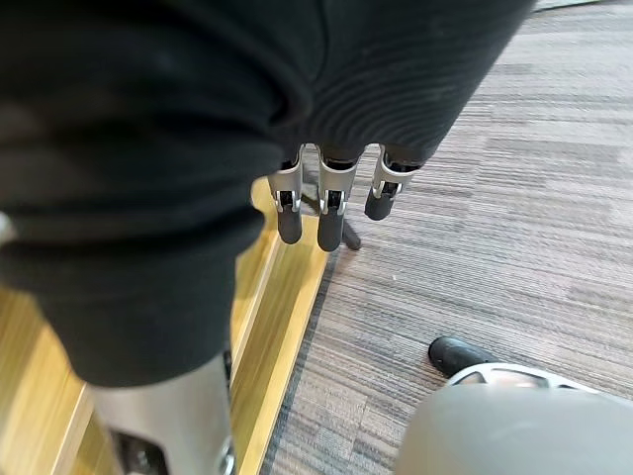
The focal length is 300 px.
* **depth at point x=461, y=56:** 5.6 cm
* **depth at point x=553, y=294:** 46.6 cm
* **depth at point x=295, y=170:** 12.1 cm
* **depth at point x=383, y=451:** 51.7 cm
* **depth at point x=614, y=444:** 11.4 cm
